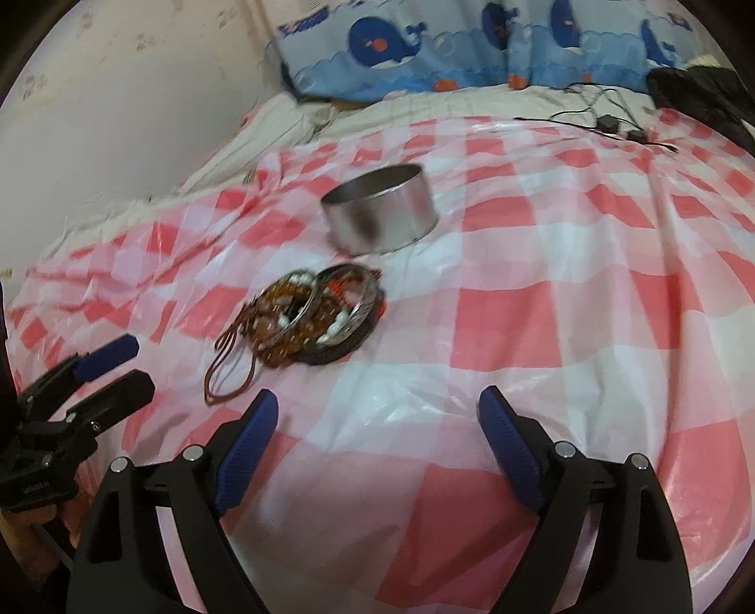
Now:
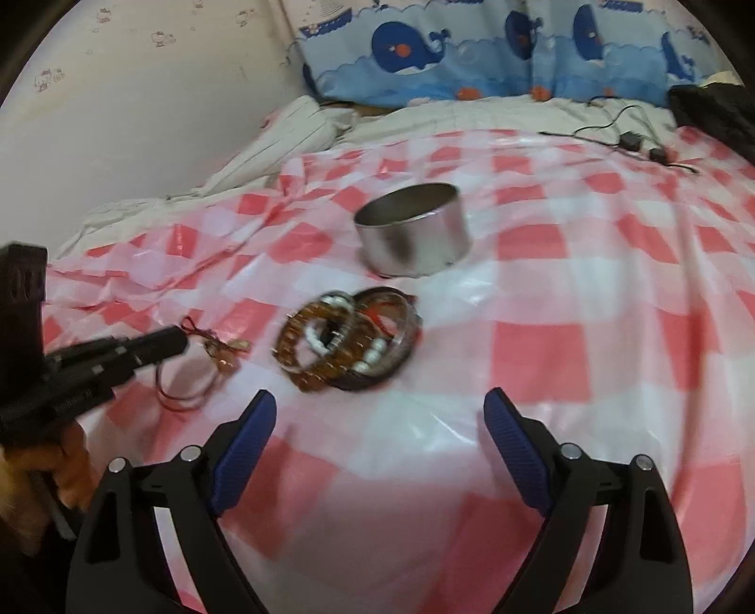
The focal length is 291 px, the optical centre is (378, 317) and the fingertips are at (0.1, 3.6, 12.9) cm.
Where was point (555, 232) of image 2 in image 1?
[523, 203]
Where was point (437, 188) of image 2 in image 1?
[404, 170]
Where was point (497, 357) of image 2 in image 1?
[461, 324]
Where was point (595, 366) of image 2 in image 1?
[565, 329]
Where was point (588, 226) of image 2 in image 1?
[557, 196]
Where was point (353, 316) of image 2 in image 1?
[316, 291]
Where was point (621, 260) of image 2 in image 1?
[592, 226]
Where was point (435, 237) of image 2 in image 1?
[400, 214]
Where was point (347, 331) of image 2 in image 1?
[310, 306]
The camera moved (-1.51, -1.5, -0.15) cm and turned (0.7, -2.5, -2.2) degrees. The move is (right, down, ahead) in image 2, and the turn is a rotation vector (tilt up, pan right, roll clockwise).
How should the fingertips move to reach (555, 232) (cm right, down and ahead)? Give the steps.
Match in image 1: (523, 203)
Lens distortion: too large to triangulate
Estimated depth ≈ 19.9 cm
Right of the camera ≈ 14.4 cm
Down from the camera ≈ -6.9 cm
From the fingertips = (right, down, depth) - fingertips = (14.4, -6.9, 19.9) - (0.1, 3.6, 12.9) = (14.3, -10.5, 7.0) cm
Is that point where the fingertips would close? no
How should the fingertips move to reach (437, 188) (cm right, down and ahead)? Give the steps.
Match in image 1: (404, 170)
Lens distortion: too large to triangulate
Estimated depth ≈ 25.8 cm
Right of the camera ≈ 5.6 cm
Down from the camera ≈ -12.4 cm
From the fingertips = (right, down, depth) - fingertips = (5.6, -12.4, 25.8) - (0.1, 3.6, 12.9) = (5.5, -16.0, 12.9) cm
Is that point where the fingertips would close? no
